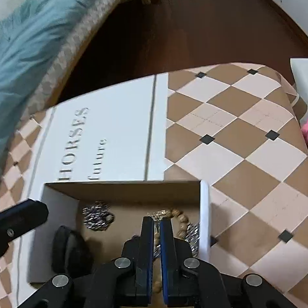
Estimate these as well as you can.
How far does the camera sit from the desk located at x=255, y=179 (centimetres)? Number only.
19.8
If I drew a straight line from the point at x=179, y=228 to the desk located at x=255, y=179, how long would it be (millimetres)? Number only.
99
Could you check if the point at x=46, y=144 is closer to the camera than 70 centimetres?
yes
